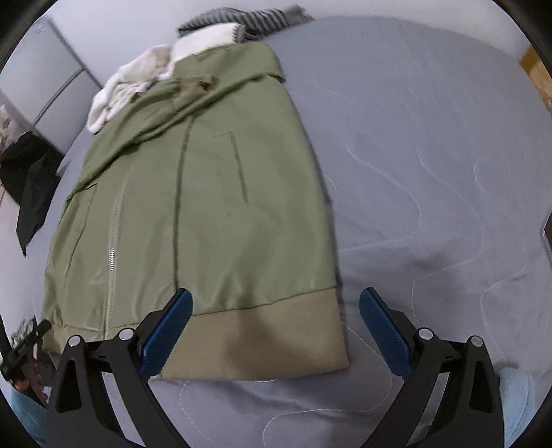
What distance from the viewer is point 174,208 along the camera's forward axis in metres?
0.209

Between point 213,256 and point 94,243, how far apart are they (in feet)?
0.763

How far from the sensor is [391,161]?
0.174 metres

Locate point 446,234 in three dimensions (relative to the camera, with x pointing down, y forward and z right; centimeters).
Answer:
(0.4, 13.4, 14.2)

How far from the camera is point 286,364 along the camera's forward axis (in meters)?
0.124

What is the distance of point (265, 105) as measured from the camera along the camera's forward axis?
9.45 inches

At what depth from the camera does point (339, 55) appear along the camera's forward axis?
0.282m

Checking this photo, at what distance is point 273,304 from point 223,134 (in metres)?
0.210

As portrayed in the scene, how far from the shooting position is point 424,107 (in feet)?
0.620

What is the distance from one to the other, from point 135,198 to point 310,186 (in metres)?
0.232

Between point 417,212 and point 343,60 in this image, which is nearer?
point 417,212

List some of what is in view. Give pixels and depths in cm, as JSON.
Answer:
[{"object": "jacket", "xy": [192, 206], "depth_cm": 20.3}, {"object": "ribbed hem", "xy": [262, 340], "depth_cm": 13.4}]

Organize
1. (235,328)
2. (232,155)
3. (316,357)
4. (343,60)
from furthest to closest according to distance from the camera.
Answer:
(343,60) → (232,155) → (235,328) → (316,357)

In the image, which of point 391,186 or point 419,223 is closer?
point 419,223

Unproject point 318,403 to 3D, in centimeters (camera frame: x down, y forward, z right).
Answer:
(12.6, 11.3, 3.2)

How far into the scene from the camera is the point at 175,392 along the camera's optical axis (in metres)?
0.134

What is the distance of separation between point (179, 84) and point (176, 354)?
0.412 m

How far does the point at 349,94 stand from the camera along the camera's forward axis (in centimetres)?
22.7
